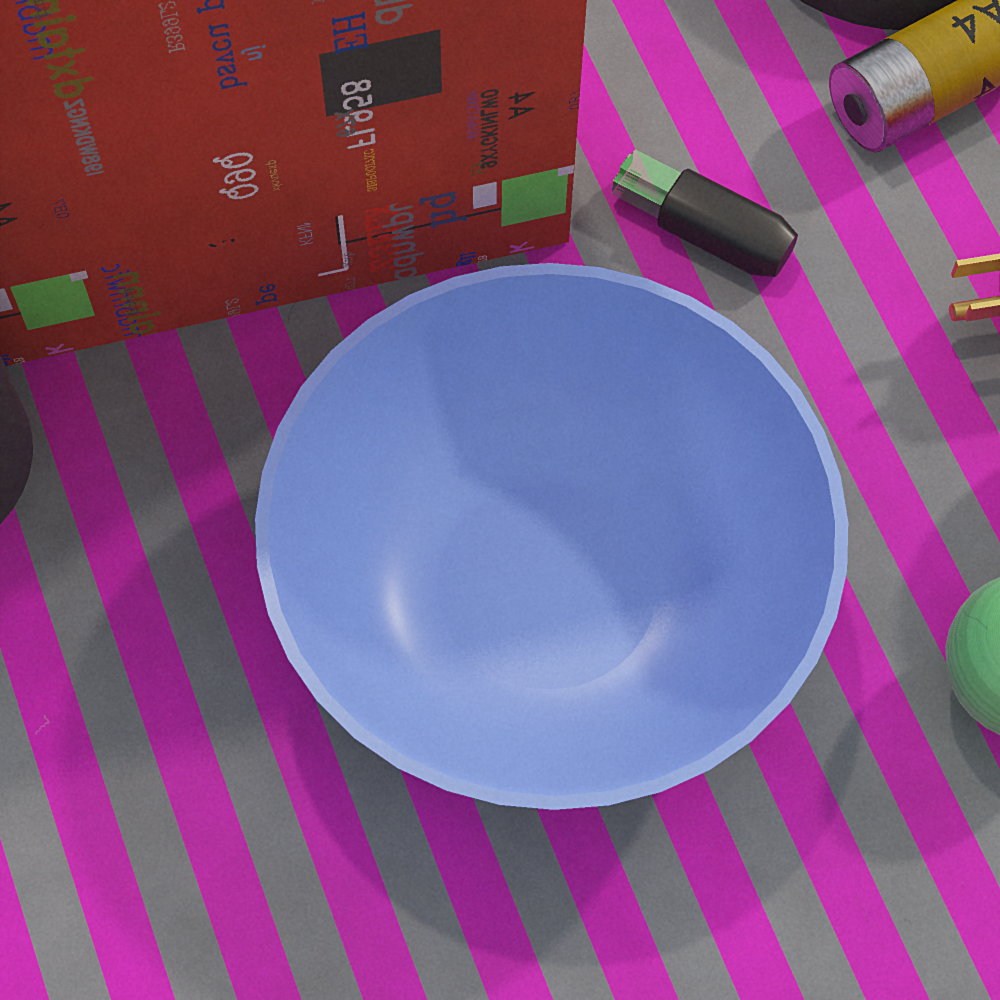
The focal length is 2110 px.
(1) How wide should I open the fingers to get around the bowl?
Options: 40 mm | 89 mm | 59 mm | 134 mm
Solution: 134 mm
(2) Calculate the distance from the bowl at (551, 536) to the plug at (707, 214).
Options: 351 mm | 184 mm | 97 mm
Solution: 97 mm
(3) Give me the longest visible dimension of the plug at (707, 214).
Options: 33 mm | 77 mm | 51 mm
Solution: 51 mm
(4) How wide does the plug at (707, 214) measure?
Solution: 17 mm
